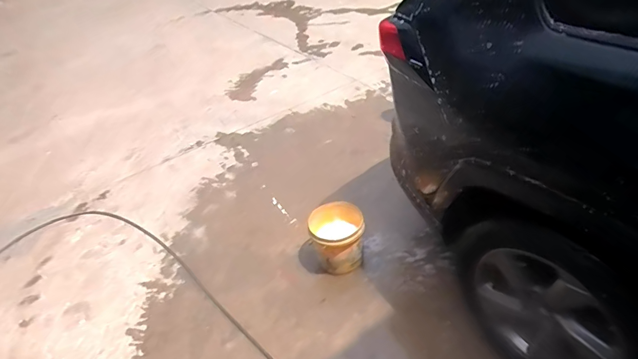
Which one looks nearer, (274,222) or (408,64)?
(408,64)

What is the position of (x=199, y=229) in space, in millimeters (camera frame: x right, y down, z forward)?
(-652, 272, 2187)

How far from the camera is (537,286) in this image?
128.4 cm

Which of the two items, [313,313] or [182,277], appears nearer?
[313,313]

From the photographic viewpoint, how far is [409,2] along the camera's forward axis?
143.6 centimetres

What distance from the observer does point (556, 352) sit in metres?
1.32

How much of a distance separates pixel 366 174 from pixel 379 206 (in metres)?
0.23

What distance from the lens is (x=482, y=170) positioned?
1.18 meters

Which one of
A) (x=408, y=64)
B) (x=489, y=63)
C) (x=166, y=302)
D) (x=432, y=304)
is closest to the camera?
(x=489, y=63)

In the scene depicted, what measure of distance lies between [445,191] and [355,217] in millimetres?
626

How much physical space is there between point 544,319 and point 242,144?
214.6cm

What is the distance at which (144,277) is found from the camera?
200.0cm

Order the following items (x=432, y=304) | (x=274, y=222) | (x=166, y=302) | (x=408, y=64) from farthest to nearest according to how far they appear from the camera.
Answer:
1. (x=274, y=222)
2. (x=166, y=302)
3. (x=432, y=304)
4. (x=408, y=64)

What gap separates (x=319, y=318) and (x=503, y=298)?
0.74 metres

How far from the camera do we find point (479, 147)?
1165 millimetres

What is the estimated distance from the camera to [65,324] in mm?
1829

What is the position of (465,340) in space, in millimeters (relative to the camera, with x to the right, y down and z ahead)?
(572, 628, 1563)

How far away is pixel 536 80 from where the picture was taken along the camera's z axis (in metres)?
1.00

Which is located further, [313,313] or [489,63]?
[313,313]

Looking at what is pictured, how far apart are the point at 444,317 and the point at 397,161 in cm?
67.0

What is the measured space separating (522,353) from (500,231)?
0.49 metres

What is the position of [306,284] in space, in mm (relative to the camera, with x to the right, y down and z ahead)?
(-60, 497, 1905)

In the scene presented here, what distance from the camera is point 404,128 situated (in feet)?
5.08
